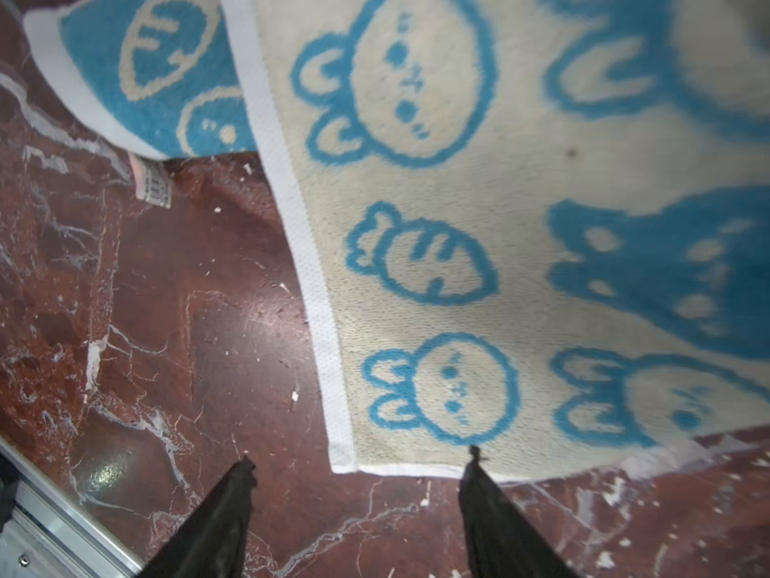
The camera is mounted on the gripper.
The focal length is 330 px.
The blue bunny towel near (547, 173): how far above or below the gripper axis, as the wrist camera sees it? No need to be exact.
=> 0.07 meters up
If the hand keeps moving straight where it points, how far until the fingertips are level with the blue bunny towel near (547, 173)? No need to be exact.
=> roughly 0.04 meters
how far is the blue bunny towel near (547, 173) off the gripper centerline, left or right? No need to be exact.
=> 0.06 meters to the right
